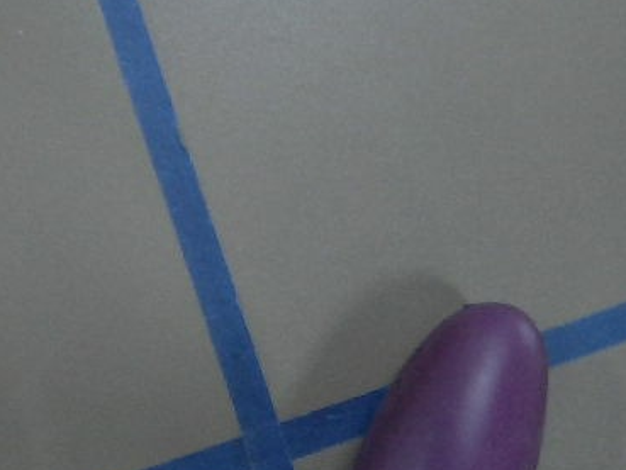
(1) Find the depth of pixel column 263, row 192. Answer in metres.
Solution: 0.207 m
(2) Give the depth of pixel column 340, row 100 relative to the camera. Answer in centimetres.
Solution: 21.4 cm
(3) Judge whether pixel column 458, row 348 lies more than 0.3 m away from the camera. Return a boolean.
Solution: False
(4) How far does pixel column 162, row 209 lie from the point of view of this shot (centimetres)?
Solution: 20.0 cm
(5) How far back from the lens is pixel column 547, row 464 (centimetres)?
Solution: 21.5 cm
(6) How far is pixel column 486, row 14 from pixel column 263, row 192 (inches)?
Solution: 3.2 in
